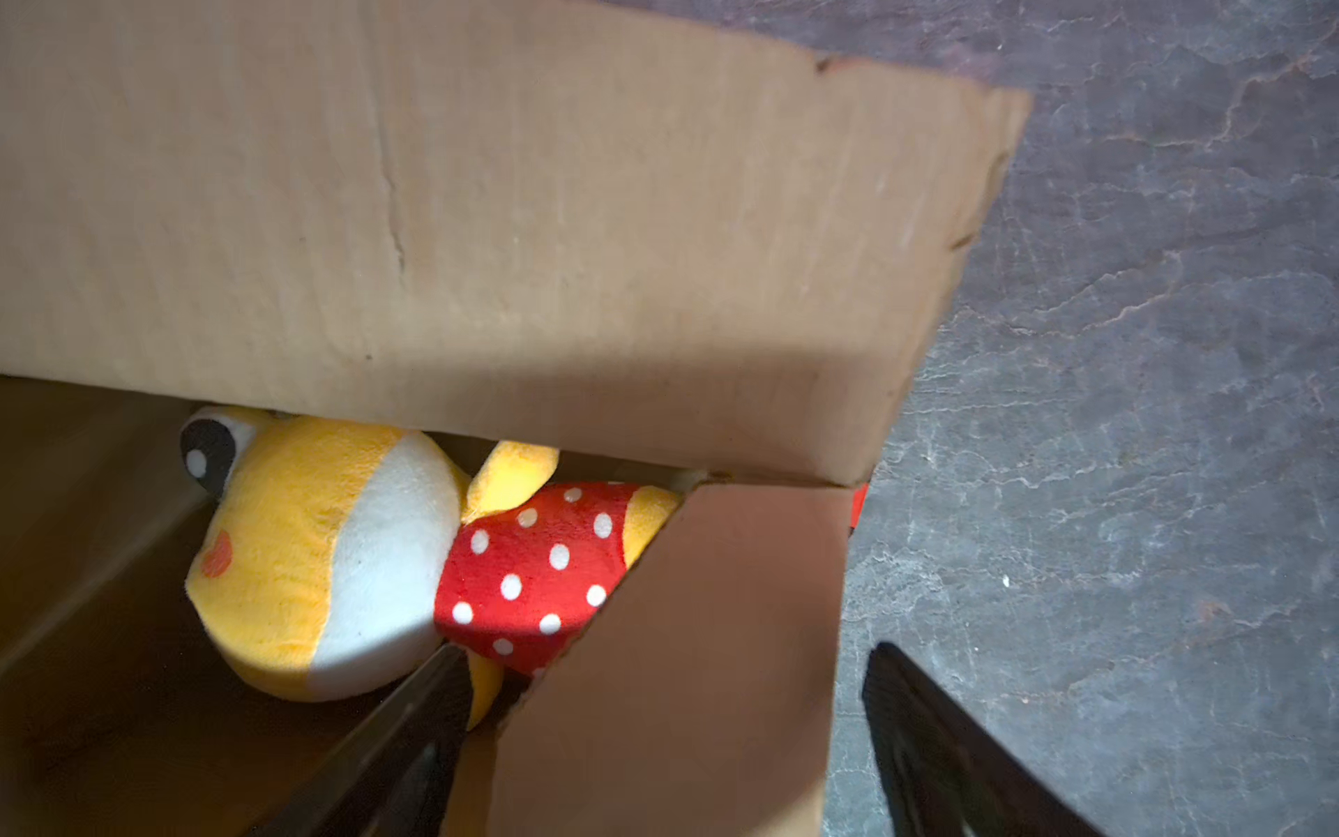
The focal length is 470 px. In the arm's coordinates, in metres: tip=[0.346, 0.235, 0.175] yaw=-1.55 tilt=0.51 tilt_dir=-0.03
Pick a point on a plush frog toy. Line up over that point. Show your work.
Plush frog toy: at (365, 553)
Spot straight below the gripper: (648, 519)
Gap right in the image ≈ -0.096 m
Gap up in the image ≈ 0.008 m, after correcting for the viewing angle (in raw pixels, the point is below the landing spot)
Image right, in the arm's axes = (cos(yaw), sin(yaw)) = (cos(-1.55), sin(-1.55)) = (0.021, -1.000)
Image up, in the arm's axes = (-sin(yaw), cos(yaw)) = (1.000, 0.021)
Move = gap right × image right + gap up × image up = -0.096 × (0.021, -1.000) + 0.008 × (1.000, 0.021) = (0.006, 0.096) m
New position = tip + move = (0.346, 0.235) + (0.006, 0.096) = (0.352, 0.331) m
Length of the move = √(0.006² + 0.096²) = 0.096 m
Lined up before moving (within 0.02 m)? 0.096 ≥ 0.02, so no
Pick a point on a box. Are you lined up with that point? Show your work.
Box: at (583, 228)
Spot straight below the gripper: (648, 519)
Gap right in the image ≈ -0.011 m
Gap up in the image ≈ 0.075 m
Image right, in the arm's axes = (cos(yaw), sin(yaw)) = (cos(-1.55), sin(-1.55)) = (0.021, -1.000)
Image up, in the arm's axes = (-sin(yaw), cos(yaw)) = (1.000, 0.021)
Move = gap right × image right + gap up × image up = -0.011 × (0.021, -1.000) + 0.075 × (1.000, 0.021) = (0.075, 0.013) m
New position = tip + move = (0.346, 0.235) + (0.075, 0.013) = (0.421, 0.248) m
Length of the move = √(0.075² + 0.013²) = 0.076 m
Lined up (within 0.02 m)? 0.076 ≥ 0.02, so no
